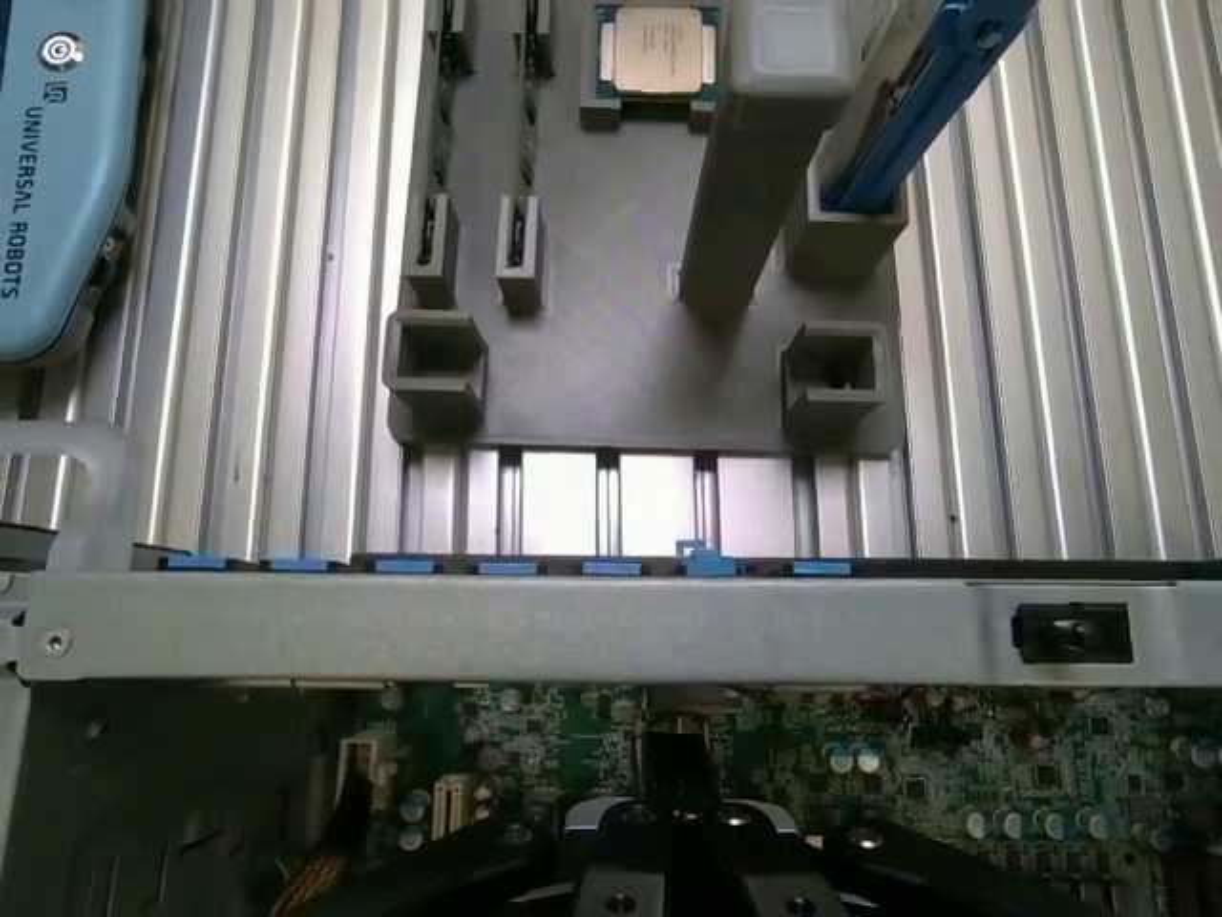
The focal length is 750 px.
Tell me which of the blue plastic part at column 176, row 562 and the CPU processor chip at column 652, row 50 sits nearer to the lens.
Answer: The blue plastic part.
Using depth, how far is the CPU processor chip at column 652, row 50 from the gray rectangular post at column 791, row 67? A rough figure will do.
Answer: Around 7 inches.
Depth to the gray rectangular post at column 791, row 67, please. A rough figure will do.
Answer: Around 7 inches.
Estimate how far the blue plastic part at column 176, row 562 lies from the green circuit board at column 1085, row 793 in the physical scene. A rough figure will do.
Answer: Around 11 inches.
